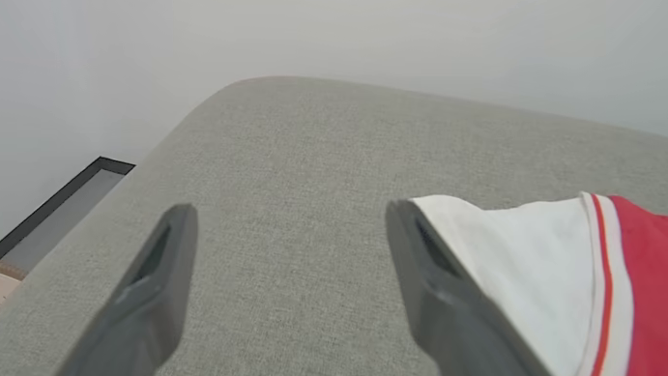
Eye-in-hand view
Estimate the depth separation of the surface at x=83, y=80 relative to the surface at x=363, y=37. Give it in mm. 167 mm
camera to the surface at x=231, y=233 distance pls
Give it in mm. 312 mm
By what amount is the surface at x=124, y=97 deeper than the surface at x=396, y=102, in mm? 332 mm
Depth estimate for the surface at x=352, y=146, please. Give it in mm. 401 mm
How far away from the viewer does the surface at x=647, y=169 sit, in mm? 396 mm
Please estimate how far the surface at x=396, y=102 lies from the surface at x=647, y=169. Give it in mm. 218 mm
